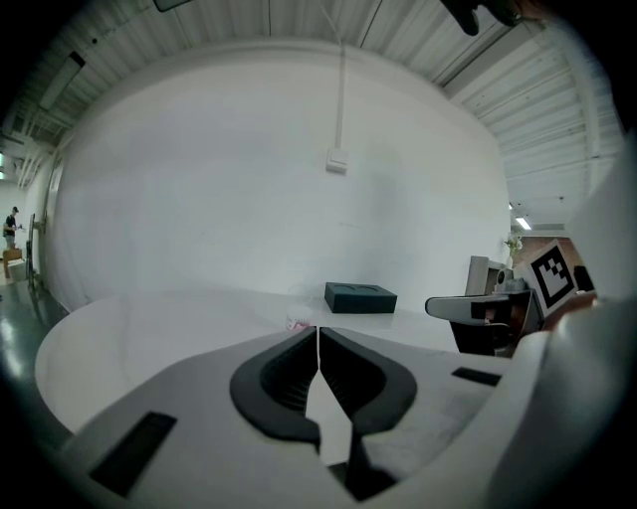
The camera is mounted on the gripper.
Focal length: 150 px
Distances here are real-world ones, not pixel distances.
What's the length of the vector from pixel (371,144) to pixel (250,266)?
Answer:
0.78m
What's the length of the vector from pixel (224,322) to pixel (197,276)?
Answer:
0.35m
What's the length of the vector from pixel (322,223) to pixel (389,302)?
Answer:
0.40m
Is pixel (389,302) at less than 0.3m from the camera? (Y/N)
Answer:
N
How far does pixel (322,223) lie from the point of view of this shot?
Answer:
0.59m
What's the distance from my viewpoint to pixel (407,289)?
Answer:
0.68m
